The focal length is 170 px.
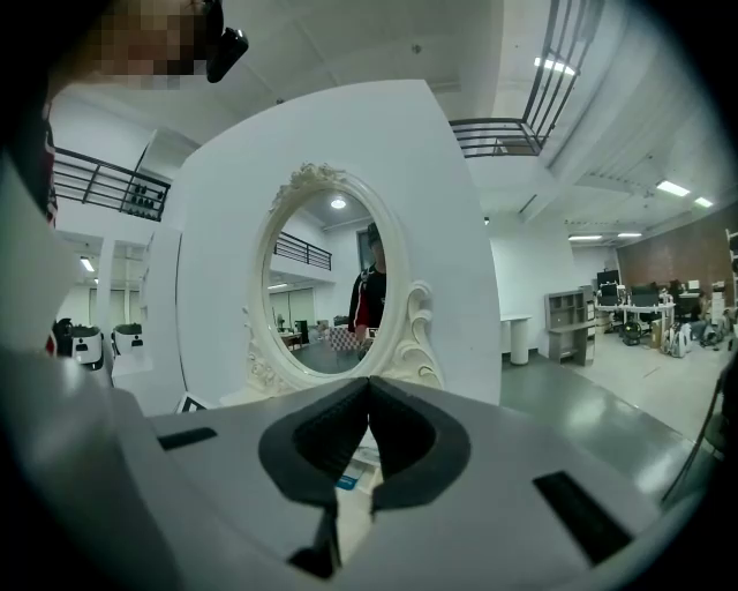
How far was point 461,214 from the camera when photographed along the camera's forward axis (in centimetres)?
37.3

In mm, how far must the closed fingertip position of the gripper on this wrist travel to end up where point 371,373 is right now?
304

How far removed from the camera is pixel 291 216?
0.549 meters

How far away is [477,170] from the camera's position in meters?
1.796

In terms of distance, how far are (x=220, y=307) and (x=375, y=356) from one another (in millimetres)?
760

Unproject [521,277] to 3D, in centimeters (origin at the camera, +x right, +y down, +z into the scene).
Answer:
(270.5, -28.4, 249.9)

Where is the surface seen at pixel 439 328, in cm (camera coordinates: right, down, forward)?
(16.3, 8.0, 38.1)

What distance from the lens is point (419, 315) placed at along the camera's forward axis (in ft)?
1.175

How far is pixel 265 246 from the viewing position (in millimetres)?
548

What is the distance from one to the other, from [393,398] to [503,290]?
346.0 cm

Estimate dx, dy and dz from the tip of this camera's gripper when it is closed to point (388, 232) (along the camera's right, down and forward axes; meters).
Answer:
(0.050, -0.195, 0.282)

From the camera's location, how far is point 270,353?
0.503 m

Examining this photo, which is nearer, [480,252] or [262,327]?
[480,252]

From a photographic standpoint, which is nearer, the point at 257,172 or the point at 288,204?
the point at 288,204

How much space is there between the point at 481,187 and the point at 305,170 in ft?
8.513

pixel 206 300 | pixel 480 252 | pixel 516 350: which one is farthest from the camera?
pixel 516 350

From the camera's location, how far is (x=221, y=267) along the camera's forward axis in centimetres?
66.9

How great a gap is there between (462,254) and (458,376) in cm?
28.7

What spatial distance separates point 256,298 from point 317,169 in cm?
47.0

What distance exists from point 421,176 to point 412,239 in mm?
185

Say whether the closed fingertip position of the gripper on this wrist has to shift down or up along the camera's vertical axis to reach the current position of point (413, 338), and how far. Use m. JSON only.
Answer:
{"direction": "down", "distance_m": 0.045}

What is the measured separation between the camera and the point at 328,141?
0.496m

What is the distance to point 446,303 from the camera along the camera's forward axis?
378mm

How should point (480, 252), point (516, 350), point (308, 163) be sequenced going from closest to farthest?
point (480, 252) → point (308, 163) → point (516, 350)

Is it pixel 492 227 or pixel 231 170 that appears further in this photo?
pixel 492 227

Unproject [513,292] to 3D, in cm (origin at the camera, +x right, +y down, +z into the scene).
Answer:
(254.8, -1.8, 255.4)

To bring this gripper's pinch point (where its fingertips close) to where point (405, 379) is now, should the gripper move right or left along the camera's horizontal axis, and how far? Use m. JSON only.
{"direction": "right", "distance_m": 0.087}
